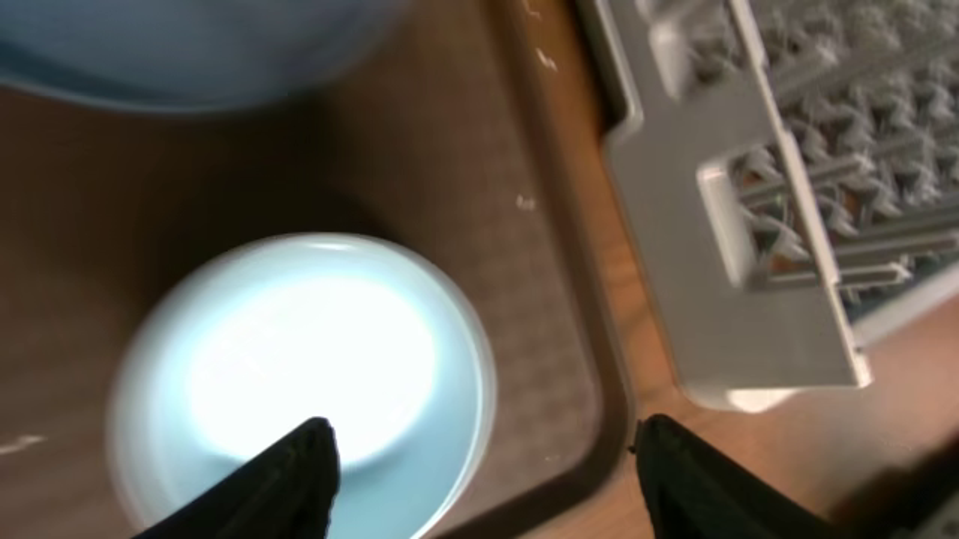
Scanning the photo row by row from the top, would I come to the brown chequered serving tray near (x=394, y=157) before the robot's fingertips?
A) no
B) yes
B) yes
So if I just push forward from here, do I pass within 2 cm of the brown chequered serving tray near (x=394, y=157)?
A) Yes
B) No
B) No
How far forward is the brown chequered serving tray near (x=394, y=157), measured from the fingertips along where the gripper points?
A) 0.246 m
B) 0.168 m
B) 0.168 m
